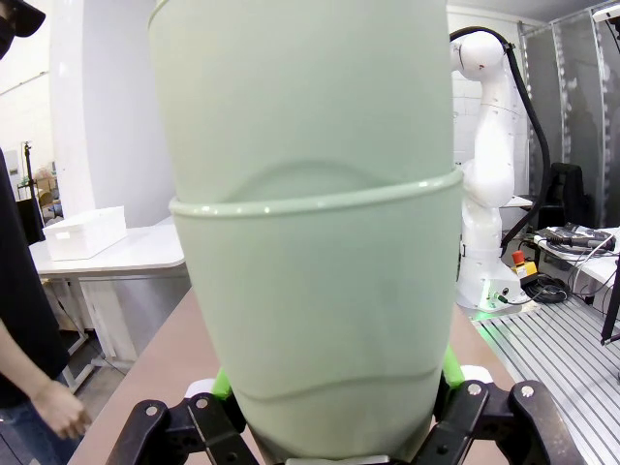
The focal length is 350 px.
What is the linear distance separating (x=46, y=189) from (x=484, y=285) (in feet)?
8.41

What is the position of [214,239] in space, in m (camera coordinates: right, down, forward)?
(-0.020, 0.000, 0.070)

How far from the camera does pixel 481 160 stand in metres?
0.76

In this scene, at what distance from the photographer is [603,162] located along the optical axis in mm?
2340

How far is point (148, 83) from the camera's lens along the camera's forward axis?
2313mm

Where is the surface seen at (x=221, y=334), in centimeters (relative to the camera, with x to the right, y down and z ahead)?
(-2.2, 2.3, 8.2)

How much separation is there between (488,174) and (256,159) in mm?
814

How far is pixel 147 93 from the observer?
2320mm

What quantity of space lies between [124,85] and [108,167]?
1.983ft

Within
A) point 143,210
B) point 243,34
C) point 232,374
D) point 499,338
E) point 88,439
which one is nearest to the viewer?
point 243,34

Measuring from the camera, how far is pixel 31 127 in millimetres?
2490

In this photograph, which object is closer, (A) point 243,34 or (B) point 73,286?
(A) point 243,34

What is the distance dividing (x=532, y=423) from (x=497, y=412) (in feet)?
0.04

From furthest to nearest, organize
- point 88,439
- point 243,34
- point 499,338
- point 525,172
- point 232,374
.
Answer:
point 525,172
point 499,338
point 88,439
point 232,374
point 243,34

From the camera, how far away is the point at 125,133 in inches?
78.38

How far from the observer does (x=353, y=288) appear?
0.228 ft

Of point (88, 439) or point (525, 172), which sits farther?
point (525, 172)

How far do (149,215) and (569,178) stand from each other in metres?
3.23

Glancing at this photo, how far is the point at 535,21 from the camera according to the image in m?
2.91

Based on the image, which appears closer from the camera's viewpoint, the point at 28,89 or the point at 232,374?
the point at 232,374

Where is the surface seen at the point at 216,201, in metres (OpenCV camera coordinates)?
(-0.019, -0.008, 0.068)

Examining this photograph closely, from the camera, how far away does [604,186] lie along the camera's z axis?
2.36 metres

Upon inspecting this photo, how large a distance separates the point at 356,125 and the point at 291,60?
1.7 cm
